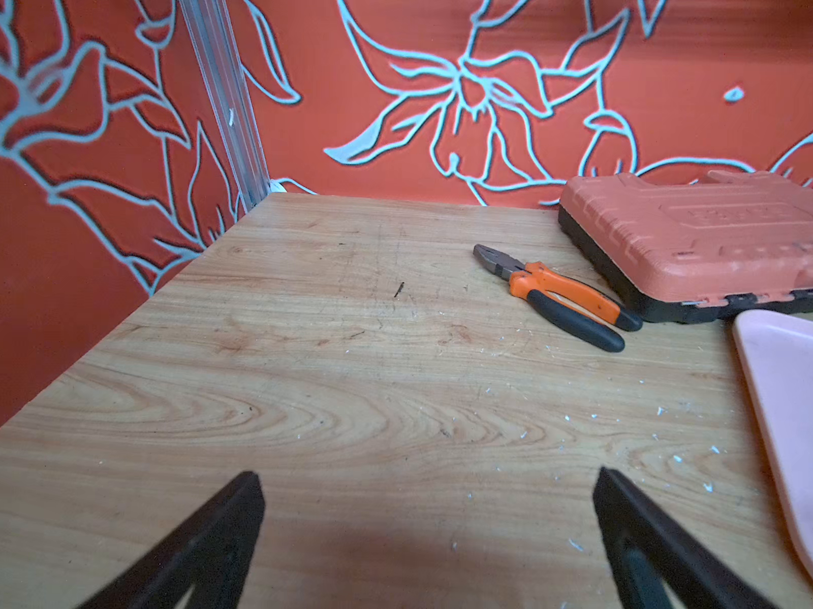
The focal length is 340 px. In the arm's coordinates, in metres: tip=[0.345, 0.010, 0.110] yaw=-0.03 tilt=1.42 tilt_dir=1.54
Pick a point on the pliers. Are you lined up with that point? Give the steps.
Pliers: at (535, 282)
Going straight down, the gripper lands: below the image
Offset right in the image ~ 0.103 m
Offset up in the image ~ 0.214 m
Image right, in the arm's axes = (cos(yaw), sin(yaw)) = (cos(-0.03), sin(-0.03)) = (1.000, -0.030)
Image up, in the arm's axes = (-sin(yaw), cos(yaw)) = (0.030, 1.000)
Move = offset right * image right + offset up * image up = 0.103 * (1.000, -0.030) + 0.214 * (0.030, 1.000) = (0.109, 0.211) m
Target = tip + move = (0.345, 0.010) + (0.109, 0.211) = (0.454, 0.221) m
Length of the move = sqrt(0.109**2 + 0.211**2) = 0.237 m
Lined up (within 0.02 m)? 0.237 >= 0.02, so no
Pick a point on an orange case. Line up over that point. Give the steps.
Orange case: at (721, 246)
Going straight down, the gripper lands: below the image
Offset right in the image ~ 0.247 m
Offset up in the image ~ 0.205 m
Image right, in the arm's axes = (cos(yaw), sin(yaw)) = (cos(-0.03), sin(-0.03)) = (1.000, -0.030)
Image up, in the arm's axes = (-sin(yaw), cos(yaw)) = (0.030, 1.000)
Move = offset right * image right + offset up * image up = 0.247 * (1.000, -0.030) + 0.205 * (0.030, 1.000) = (0.253, 0.198) m
Target = tip + move = (0.345, 0.010) + (0.253, 0.198) = (0.598, 0.208) m
Length of the move = sqrt(0.253**2 + 0.198**2) = 0.321 m
Lined up before moving (within 0.02 m)? 0.321 >= 0.02, so no
